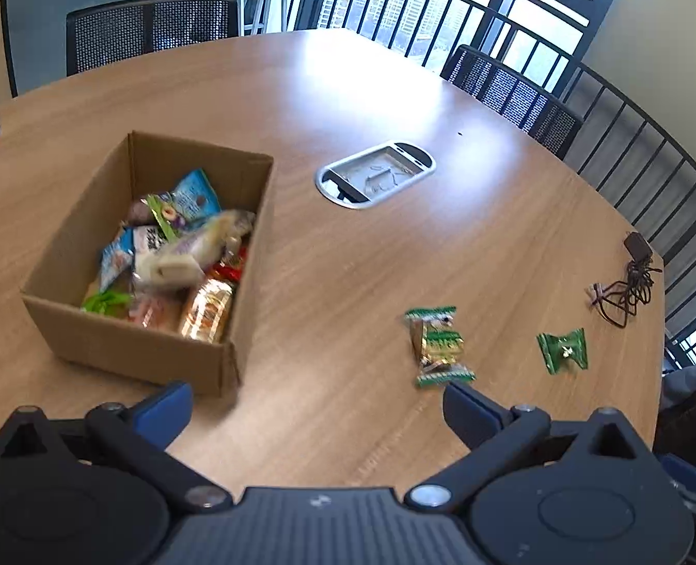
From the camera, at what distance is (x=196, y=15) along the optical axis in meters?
0.744

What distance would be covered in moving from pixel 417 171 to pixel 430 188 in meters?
0.040

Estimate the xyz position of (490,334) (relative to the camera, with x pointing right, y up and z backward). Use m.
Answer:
(0.164, -0.058, -0.416)

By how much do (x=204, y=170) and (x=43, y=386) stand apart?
24.8 centimetres

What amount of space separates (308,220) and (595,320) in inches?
17.68

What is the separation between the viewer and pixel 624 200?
136.2 cm

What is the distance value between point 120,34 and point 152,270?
0.799 m

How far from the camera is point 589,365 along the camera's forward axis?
0.439 m

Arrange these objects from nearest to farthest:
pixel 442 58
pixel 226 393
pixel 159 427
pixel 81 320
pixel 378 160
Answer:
pixel 159 427
pixel 81 320
pixel 226 393
pixel 378 160
pixel 442 58

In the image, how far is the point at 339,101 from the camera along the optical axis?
0.666 m

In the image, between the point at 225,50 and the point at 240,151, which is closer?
the point at 240,151

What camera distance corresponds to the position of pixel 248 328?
0.285 meters

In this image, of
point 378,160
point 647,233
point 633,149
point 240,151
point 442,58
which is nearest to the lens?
point 240,151

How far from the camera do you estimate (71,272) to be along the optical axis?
0.822 feet

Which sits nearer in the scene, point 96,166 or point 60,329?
point 60,329

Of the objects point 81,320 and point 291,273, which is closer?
point 81,320

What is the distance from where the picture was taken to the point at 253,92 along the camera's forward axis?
607 mm

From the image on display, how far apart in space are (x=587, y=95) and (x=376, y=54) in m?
1.030

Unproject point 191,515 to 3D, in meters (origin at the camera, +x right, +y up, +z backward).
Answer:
(-0.025, -0.039, -0.052)

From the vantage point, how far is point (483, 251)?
1.662ft

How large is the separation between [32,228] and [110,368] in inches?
8.87

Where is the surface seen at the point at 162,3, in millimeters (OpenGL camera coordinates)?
(-436, 696, -677)

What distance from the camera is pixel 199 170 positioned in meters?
0.338
